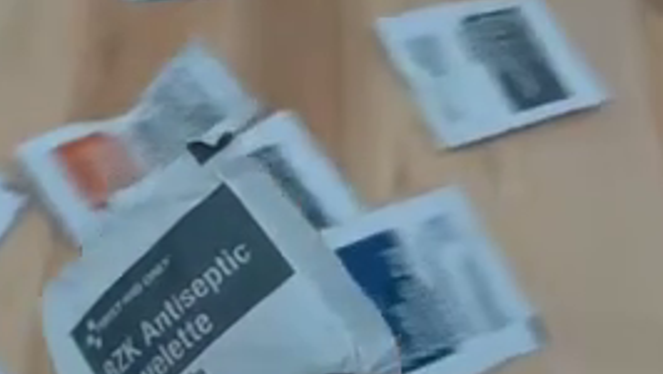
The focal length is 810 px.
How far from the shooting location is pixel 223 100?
22.9 centimetres

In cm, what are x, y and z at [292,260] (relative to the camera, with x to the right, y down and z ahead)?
(-0.6, 1.1, 11.6)

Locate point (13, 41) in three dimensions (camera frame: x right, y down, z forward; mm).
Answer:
(-92, -42, 233)

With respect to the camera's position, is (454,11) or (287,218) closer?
(287,218)

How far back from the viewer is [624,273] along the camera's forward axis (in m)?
0.226

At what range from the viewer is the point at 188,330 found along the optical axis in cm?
11.6

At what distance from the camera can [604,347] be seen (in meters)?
0.213

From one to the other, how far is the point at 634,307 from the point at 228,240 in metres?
0.142

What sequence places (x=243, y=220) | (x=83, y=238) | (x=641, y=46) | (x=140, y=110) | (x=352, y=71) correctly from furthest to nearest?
1. (x=641, y=46)
2. (x=352, y=71)
3. (x=140, y=110)
4. (x=83, y=238)
5. (x=243, y=220)

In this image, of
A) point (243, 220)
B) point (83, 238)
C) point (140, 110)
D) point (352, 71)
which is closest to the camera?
point (243, 220)

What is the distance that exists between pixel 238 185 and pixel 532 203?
130 mm

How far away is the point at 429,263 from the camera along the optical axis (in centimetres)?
21.6

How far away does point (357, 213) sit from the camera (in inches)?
8.67

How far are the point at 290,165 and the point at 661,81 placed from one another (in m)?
0.126

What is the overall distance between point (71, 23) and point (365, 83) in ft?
0.290

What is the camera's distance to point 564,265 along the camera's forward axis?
0.735 feet

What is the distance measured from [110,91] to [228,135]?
37mm

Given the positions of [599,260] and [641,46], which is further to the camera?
[641,46]

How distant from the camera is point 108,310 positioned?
124mm

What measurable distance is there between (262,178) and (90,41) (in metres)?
0.132

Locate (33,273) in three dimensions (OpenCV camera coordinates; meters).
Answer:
(-0.075, 0.021, 0.197)

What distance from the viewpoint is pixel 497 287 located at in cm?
21.6

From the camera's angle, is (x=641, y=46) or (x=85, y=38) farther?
(x=641, y=46)
